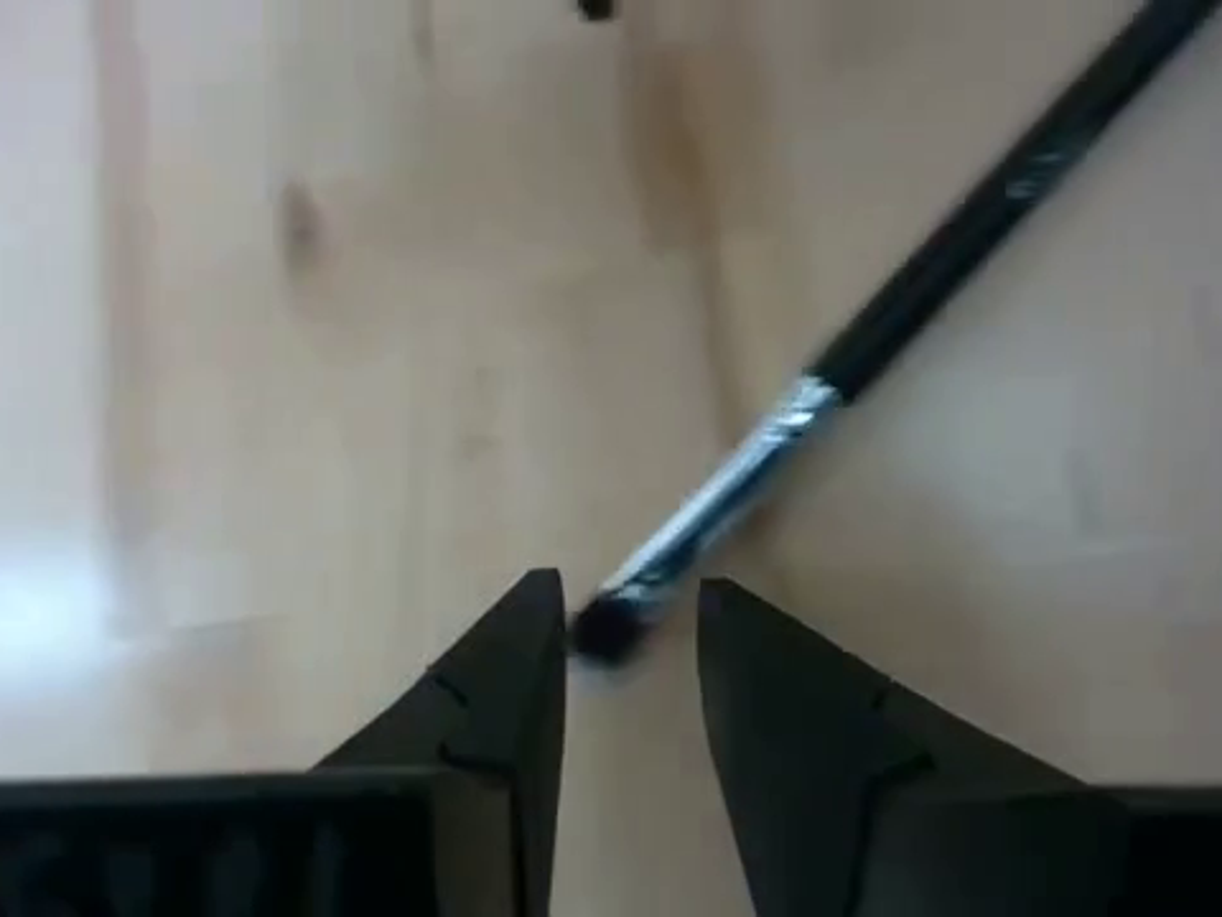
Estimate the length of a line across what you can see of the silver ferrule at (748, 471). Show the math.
Actual span ≈ 4.1 cm
Edge pixels: (627, 600), (828, 388)
Span in pixels = sqrt((828 - 627)^2 + (600 - 388)^2) = 292 px
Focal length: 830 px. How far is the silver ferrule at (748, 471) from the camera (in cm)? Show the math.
Depth = focal length * actual span / span in pixels = 830 * 4.1 / 292 = 11.7 cm
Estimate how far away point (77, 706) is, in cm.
15.0
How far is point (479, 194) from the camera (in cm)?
13.6
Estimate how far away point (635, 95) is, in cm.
13.0
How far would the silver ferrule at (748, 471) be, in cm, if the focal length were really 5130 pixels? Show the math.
Depth = focal length * actual span / span in pixels = 5130 * 4.1 / 292 = 72.0 cm
